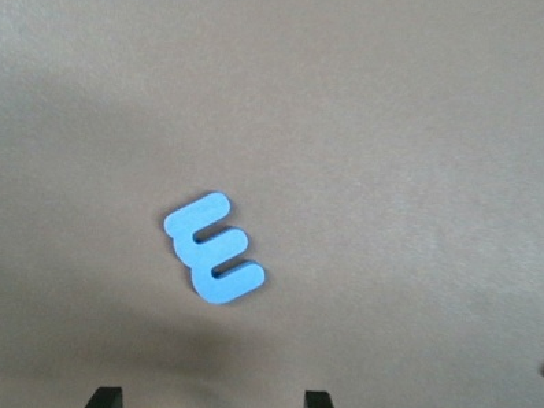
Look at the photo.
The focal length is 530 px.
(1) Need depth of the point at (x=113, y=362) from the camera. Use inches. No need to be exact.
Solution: 7in
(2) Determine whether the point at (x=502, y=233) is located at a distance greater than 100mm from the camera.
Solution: Yes
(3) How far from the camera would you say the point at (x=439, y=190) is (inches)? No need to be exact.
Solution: 8in
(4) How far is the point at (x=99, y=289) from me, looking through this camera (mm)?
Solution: 185mm
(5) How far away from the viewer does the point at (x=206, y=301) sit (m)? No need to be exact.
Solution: 0.19m
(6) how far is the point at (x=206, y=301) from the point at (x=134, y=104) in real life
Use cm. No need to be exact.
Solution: 7cm
